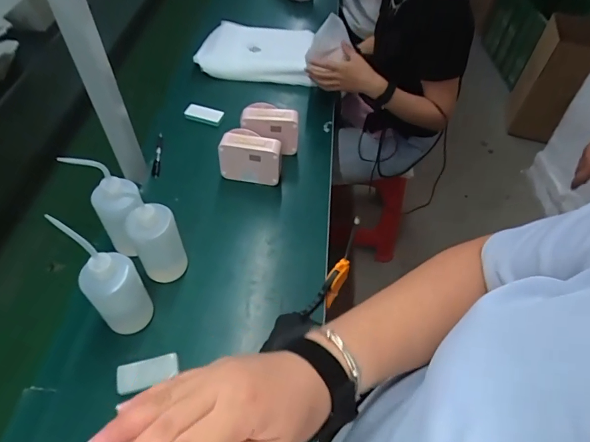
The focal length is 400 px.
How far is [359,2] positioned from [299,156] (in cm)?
110.1

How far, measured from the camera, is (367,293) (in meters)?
1.600

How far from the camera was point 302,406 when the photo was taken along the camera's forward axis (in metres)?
0.279

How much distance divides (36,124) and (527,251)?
0.964 m

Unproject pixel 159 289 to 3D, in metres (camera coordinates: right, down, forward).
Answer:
(-0.238, 0.121, 0.706)

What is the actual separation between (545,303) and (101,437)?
11.23 inches

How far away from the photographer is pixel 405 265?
1.604 metres

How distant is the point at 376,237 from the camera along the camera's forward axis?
154.4 centimetres

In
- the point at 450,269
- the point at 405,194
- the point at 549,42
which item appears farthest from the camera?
the point at 549,42

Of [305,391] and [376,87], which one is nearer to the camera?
[305,391]

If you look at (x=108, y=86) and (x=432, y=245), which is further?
(x=432, y=245)

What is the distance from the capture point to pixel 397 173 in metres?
1.219

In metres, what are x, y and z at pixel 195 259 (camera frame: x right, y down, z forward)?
(-0.188, 0.074, 0.760)

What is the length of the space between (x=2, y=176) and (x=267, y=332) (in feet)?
2.327

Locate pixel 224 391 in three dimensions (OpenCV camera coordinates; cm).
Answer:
(-4.5, 10.8, 25.4)

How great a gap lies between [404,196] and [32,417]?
1148mm

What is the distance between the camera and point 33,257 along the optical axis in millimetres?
720

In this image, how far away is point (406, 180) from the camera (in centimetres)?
128.7

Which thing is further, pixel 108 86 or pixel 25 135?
pixel 25 135

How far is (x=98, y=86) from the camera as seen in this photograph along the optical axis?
673 mm

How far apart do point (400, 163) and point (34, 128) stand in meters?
0.938

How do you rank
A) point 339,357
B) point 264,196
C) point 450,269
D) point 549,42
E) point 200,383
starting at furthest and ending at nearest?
point 549,42 → point 264,196 → point 450,269 → point 339,357 → point 200,383

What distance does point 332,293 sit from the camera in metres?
0.717
